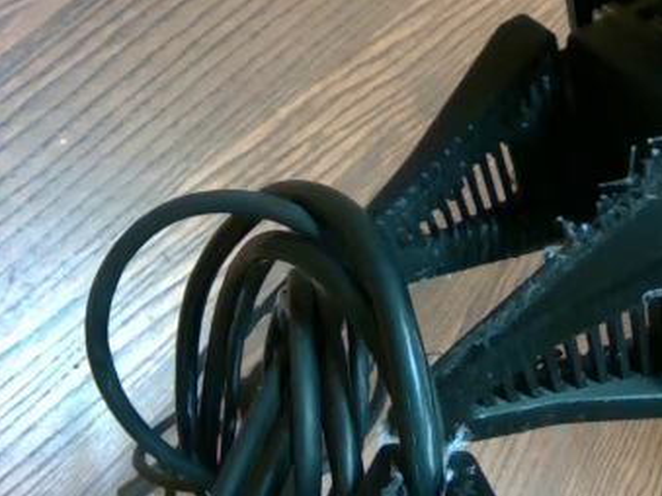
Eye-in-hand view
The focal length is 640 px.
(1) How much more remote from the camera is the surface at (530, 264) than the surface at (323, 268)?
Solution: ~30.7 centimeters
(2) ok so the surface at (110, 43) and the surface at (145, 493), which one is further away from the camera in this shot
Solution: the surface at (110, 43)
(3) Which is farther from the spot the photo was taken from, the surface at (438, 34) or the surface at (84, 155)?
Solution: the surface at (438, 34)
(4) Find the distance between the surface at (12, 14) and the camera.
Solution: ~35.0 centimeters
